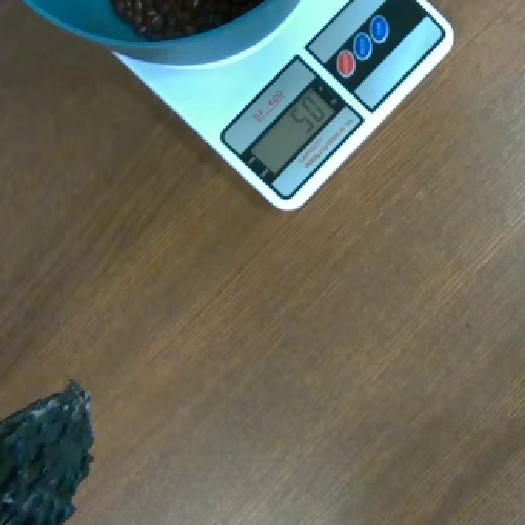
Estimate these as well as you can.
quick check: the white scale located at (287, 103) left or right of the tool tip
With respect to the fingers, the white scale located at (287, 103) is located on the left.
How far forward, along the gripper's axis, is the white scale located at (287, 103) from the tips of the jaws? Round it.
For the fingertips to be even with the white scale located at (287, 103), the arm must advance 23 cm.
